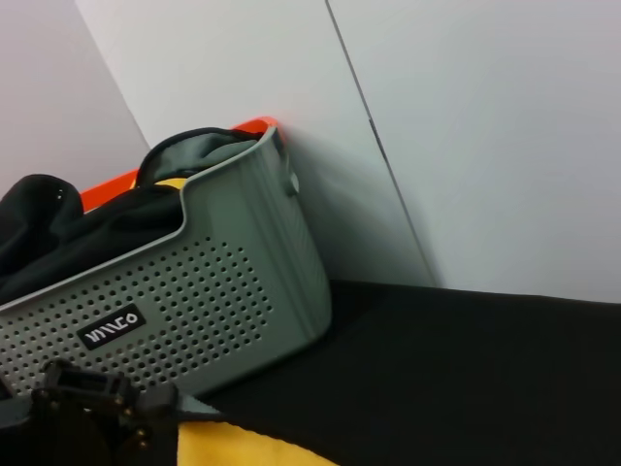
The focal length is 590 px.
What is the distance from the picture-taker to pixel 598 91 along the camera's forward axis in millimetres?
411

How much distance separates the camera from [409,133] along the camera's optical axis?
1.768 ft

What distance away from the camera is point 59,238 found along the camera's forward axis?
0.501m

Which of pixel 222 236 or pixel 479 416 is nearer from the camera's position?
pixel 479 416

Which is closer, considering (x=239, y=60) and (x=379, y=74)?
(x=379, y=74)

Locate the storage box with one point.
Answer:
(213, 301)

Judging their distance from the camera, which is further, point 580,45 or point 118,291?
point 118,291

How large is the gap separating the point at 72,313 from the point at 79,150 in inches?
14.03

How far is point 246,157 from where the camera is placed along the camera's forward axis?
0.480 meters

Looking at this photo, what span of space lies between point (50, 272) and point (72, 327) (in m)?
0.053

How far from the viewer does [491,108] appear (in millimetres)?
471

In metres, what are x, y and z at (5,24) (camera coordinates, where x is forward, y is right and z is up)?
(0.729, -0.383, 0.258)

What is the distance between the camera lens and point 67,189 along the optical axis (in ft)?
1.826

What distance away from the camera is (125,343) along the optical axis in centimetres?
51.1

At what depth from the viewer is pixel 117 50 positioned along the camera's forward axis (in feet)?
2.547

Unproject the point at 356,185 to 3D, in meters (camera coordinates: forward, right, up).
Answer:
(0.621, 0.042, 0.052)

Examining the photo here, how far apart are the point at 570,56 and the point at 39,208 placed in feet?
1.496

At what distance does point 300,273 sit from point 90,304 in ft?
0.589

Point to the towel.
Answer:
(243,449)
